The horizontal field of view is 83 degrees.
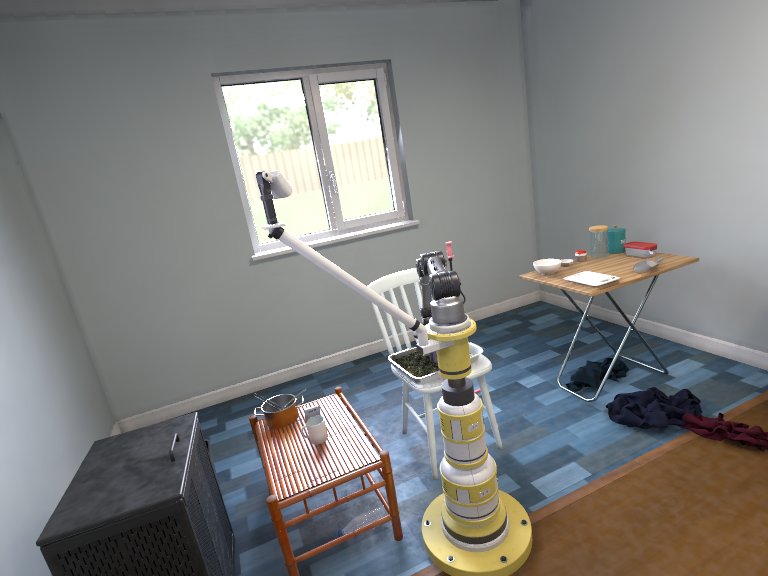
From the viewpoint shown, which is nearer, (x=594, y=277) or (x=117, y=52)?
(x=594, y=277)

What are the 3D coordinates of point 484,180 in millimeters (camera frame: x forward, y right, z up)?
(3620, 834, 892)

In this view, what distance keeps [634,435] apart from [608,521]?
1.931ft

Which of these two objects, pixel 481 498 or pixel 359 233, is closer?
pixel 481 498

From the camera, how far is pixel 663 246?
9.315 ft

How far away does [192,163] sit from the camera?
109.52 inches

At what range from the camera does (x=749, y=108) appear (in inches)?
87.72

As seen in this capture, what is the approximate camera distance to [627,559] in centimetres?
151.0

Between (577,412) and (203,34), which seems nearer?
(577,412)

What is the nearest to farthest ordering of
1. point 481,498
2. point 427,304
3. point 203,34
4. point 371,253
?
point 481,498 < point 427,304 < point 203,34 < point 371,253

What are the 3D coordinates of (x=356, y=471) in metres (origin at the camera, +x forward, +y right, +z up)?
(1.616, -0.102, -0.679)

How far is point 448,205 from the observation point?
3537mm

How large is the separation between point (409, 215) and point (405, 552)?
95.37 inches

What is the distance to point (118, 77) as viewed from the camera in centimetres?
255.1

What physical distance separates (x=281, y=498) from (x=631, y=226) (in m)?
2.801

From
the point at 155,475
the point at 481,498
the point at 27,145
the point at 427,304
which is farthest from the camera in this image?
the point at 27,145

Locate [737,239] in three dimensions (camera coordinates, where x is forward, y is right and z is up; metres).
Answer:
(2.428, 1.967, 0.270)

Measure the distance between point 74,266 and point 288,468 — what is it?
6.450 ft

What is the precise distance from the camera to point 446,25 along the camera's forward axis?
3.243 meters

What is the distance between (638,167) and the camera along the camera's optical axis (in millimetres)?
2863

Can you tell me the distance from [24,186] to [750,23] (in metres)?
3.888

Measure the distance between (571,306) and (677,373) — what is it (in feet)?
4.008

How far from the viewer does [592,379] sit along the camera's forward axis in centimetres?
253.0
